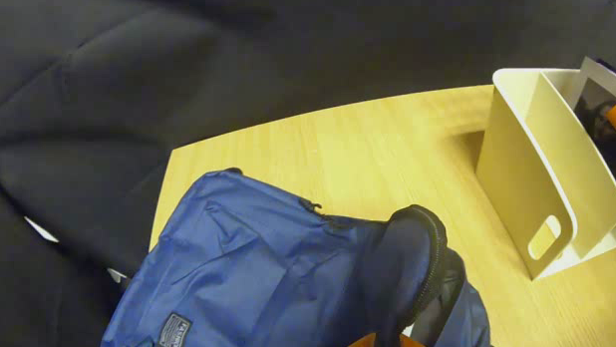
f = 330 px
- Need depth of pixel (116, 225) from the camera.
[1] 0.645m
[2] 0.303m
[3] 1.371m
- [1]
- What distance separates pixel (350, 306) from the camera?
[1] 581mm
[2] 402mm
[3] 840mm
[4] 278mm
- [4]
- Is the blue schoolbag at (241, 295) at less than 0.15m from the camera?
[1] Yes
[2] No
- [2]
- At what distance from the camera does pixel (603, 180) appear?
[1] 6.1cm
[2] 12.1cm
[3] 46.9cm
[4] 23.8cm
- [4]
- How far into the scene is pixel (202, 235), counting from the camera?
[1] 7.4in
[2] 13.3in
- [2]
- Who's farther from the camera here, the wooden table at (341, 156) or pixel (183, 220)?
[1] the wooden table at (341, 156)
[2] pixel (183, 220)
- [1]
